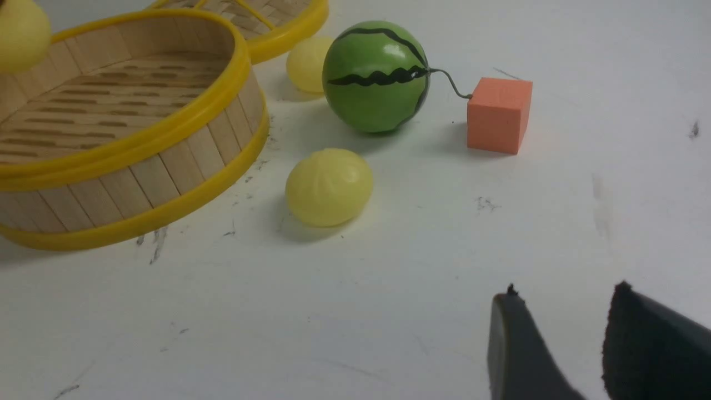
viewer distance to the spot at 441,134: 365mm.
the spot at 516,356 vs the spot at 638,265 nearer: The spot at 516,356.
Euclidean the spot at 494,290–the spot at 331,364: 91mm.
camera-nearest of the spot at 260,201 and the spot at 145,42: The spot at 260,201.
